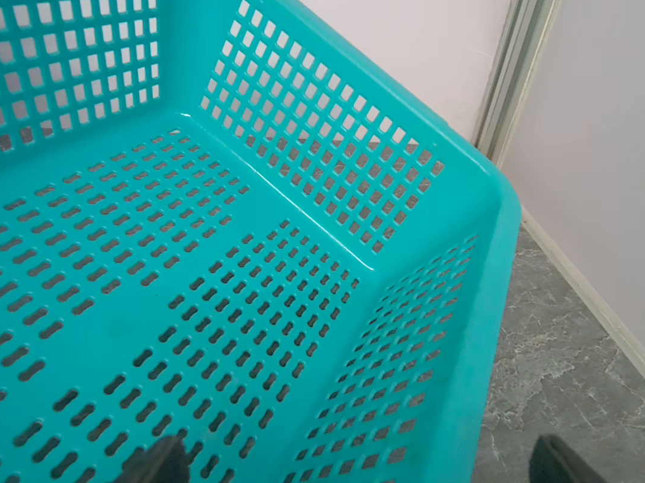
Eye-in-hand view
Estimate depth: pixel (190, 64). 27.2 centimeters
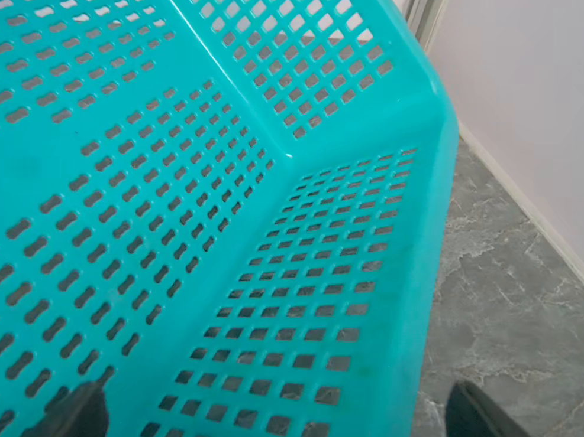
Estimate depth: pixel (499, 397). 19.6 centimeters
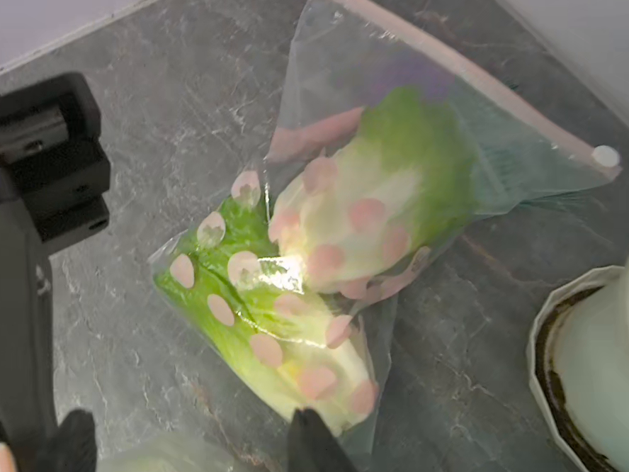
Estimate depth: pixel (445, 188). 38.3 centimeters
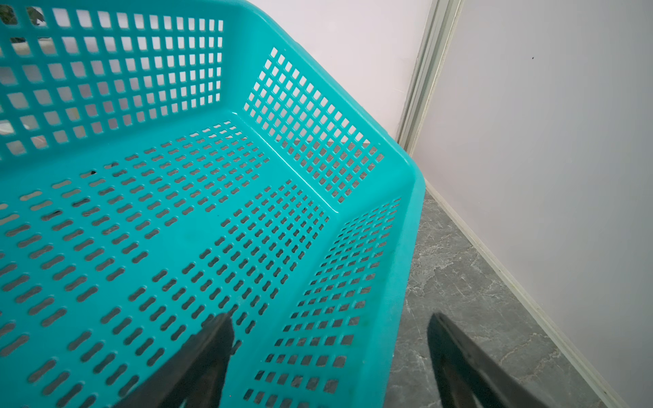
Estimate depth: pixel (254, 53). 23.3 centimeters
